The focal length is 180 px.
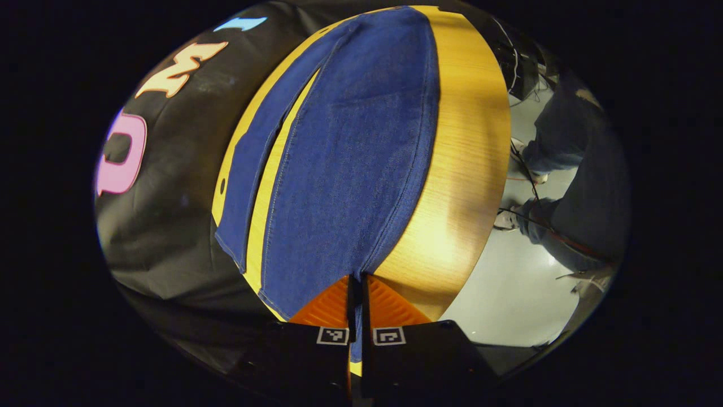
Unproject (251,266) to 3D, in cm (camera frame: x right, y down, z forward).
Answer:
(-20.0, 12.4, 27.1)

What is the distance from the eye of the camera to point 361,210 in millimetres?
145

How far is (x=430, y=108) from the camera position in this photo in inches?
4.54

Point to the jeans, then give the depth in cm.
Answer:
(350, 158), 15.7 cm

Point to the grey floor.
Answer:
(508, 305)

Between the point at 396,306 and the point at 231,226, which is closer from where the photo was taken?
the point at 396,306

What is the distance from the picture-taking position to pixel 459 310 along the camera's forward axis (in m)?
0.78

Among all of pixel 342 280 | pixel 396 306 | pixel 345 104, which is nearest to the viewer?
pixel 396 306

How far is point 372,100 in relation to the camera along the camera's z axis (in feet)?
0.49

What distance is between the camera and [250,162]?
0.962 ft

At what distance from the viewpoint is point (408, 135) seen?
0.13m

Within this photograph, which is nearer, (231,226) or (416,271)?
(416,271)

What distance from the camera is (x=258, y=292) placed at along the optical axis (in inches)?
9.65

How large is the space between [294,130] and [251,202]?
0.519ft

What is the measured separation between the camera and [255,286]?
26.2 centimetres

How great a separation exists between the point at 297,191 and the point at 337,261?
10.0 centimetres

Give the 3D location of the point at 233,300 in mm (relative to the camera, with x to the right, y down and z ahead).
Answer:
(-588, 491, 573)

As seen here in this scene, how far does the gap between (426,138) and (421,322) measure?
133 mm

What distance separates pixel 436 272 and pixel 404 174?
8.2 centimetres
